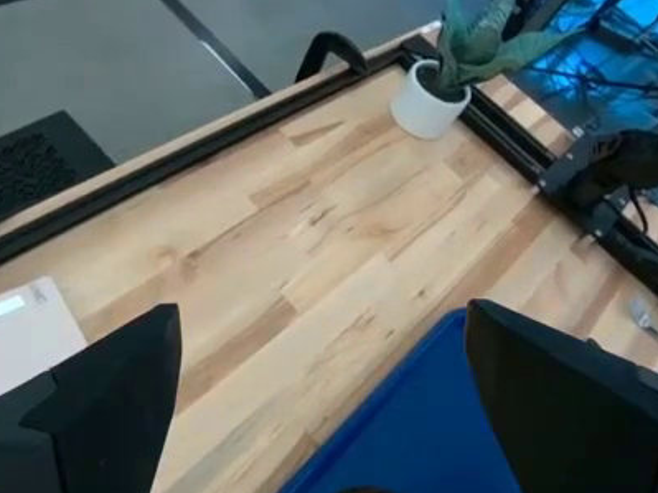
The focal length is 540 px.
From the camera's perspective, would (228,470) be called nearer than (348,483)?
Yes

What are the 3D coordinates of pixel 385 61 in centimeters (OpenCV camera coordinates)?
(9.1, -30.8, 89.7)

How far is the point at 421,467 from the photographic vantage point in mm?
564

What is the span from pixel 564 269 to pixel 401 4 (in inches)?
92.58

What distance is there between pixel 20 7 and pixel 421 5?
1.950 meters

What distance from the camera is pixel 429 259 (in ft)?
2.364

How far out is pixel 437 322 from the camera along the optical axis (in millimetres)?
672

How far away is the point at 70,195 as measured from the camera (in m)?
0.558

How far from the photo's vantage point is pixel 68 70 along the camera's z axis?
1755 mm

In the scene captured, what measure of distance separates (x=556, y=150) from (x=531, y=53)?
270 millimetres

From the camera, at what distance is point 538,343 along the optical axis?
0.087 metres

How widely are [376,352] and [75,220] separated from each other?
14.30 inches

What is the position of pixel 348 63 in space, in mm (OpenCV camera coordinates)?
(29, -286, 835)

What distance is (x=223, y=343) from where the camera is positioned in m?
0.551

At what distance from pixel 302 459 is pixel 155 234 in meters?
0.283

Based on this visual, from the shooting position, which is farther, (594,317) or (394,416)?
(594,317)

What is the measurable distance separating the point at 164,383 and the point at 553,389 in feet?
0.203

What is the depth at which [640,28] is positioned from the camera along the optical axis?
282.3cm

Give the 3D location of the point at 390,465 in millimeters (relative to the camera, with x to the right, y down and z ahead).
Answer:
(59, 220, 551)

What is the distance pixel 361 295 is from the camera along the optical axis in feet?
2.126

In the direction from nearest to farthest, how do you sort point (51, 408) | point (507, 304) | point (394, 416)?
1. point (51, 408)
2. point (394, 416)
3. point (507, 304)

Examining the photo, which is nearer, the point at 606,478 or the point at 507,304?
the point at 606,478

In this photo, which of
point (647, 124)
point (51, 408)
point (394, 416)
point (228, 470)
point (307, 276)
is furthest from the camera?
point (647, 124)
